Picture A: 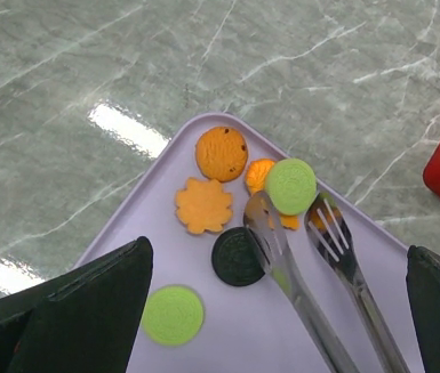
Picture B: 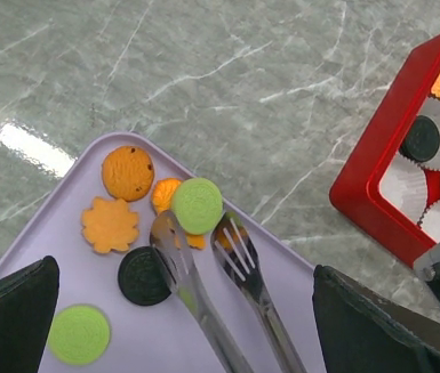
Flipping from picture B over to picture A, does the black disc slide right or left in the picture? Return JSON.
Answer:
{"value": "right"}
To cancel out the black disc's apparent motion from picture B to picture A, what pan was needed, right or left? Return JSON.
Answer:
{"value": "right"}
